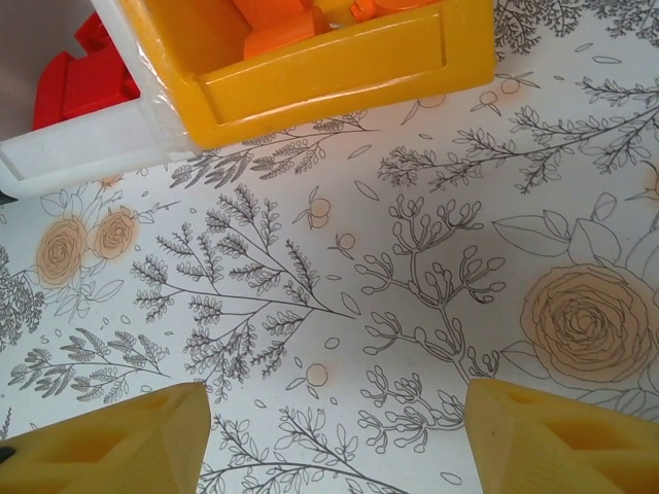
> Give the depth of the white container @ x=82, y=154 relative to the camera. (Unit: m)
0.179 metres
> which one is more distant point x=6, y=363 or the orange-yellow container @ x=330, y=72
point x=6, y=363
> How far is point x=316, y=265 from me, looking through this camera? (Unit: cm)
17.0 centimetres
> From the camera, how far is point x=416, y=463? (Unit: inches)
5.5 inches
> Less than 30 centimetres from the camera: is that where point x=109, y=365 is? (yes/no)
yes
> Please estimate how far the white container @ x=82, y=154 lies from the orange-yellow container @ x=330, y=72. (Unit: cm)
11.9 centimetres
